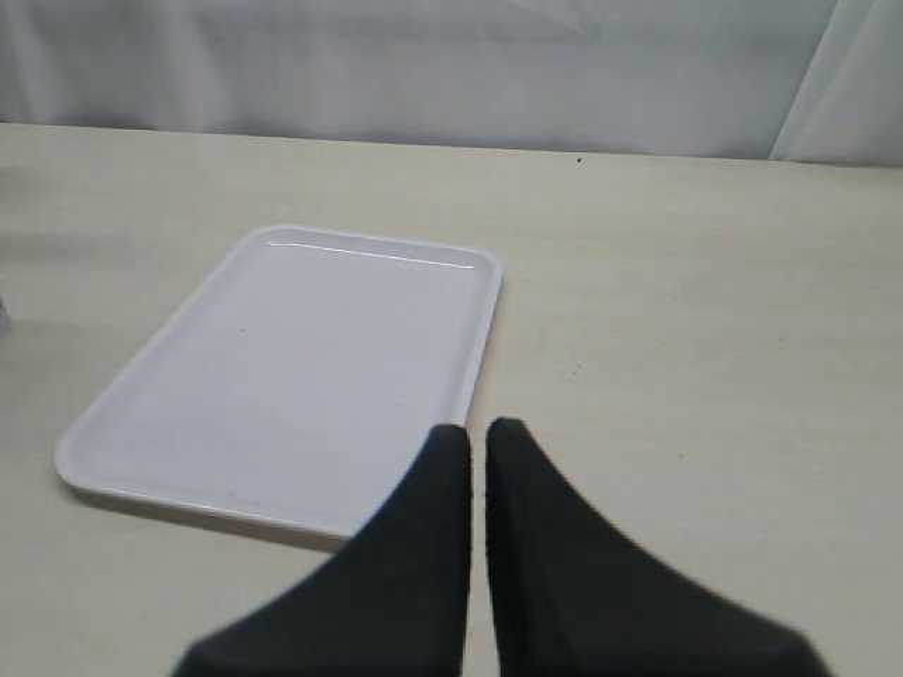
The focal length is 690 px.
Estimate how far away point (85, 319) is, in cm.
44.9
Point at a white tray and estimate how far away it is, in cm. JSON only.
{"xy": [287, 395], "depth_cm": 39.6}
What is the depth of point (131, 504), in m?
0.336
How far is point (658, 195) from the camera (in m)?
0.616
